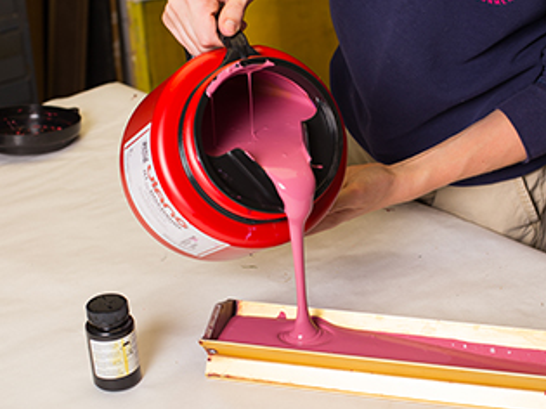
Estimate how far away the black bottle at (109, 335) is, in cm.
96.9
